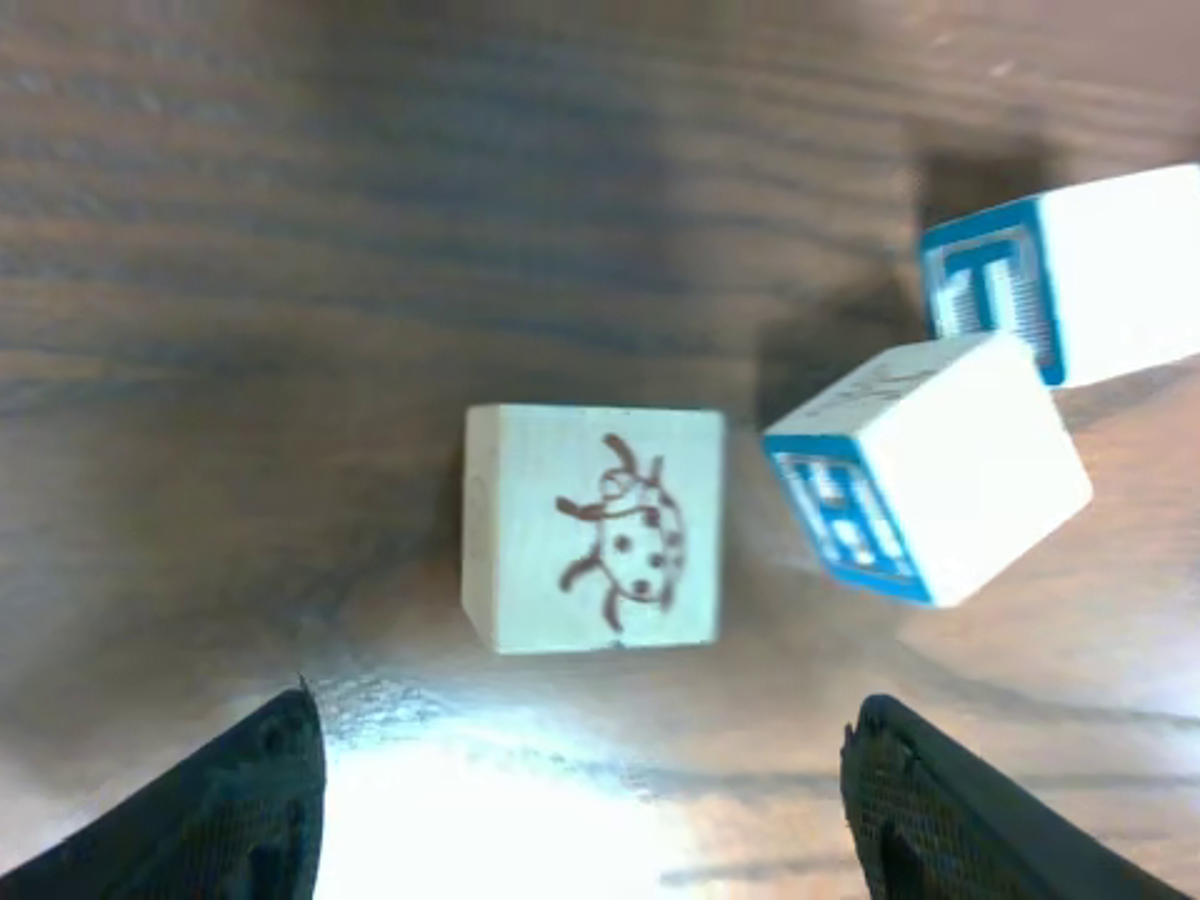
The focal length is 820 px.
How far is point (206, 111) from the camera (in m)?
0.11
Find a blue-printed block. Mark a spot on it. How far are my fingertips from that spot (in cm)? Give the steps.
Where the fingertips would meet: at (578, 739), depth ≈ 9.5 cm
Blue-printed block: at (1076, 266), depth ≈ 12.1 cm
Ahead = object depth − fingertip depth = 12.1 − 9.5 = 2.6 cm
Right of the fingertips ≈ 7.5 cm
Down from the fingertips ≈ -6.2 cm
Straight-line distance = √(ahead² + right² + down²) = √(2.6² + 7.5² + (-6.2)²) = 10.1 cm
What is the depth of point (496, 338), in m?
0.13
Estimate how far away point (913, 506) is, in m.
0.11
